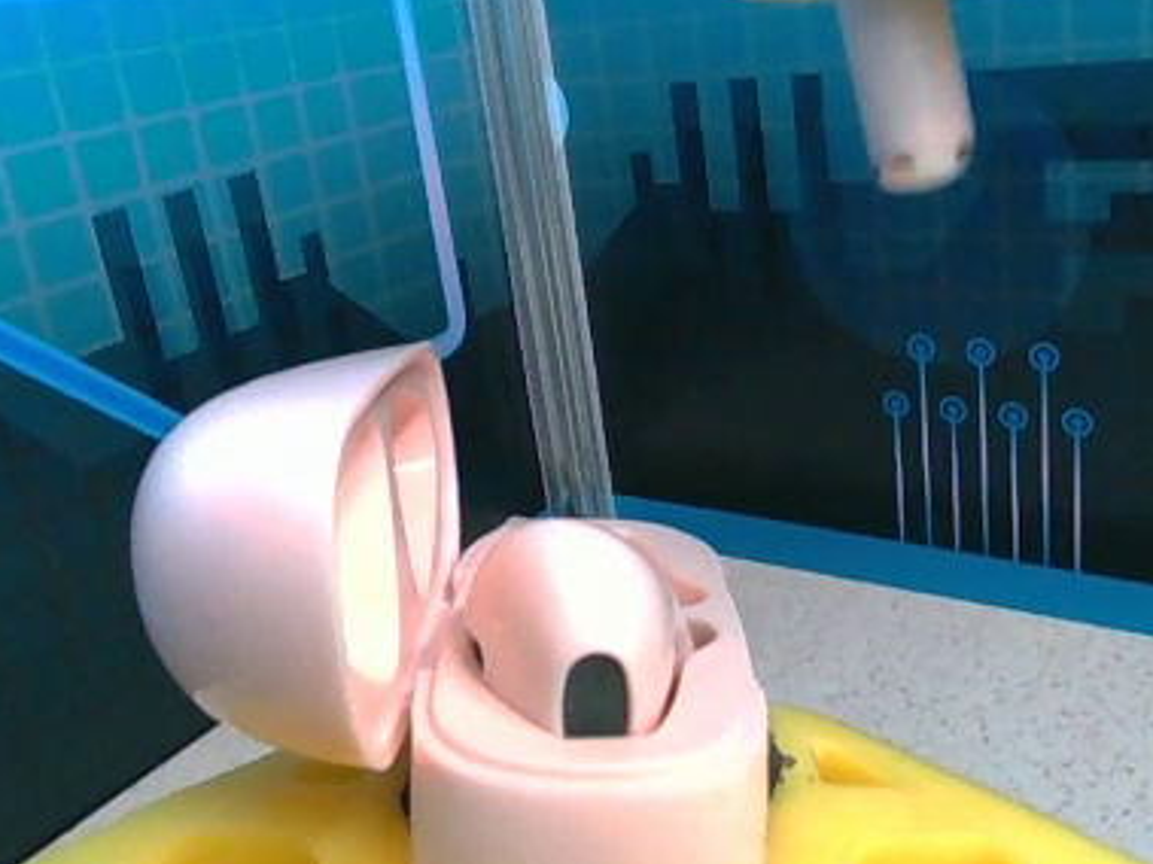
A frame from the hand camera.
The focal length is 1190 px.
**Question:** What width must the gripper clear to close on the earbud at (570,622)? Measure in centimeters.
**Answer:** 1.2

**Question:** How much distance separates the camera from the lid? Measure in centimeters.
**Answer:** 6.0

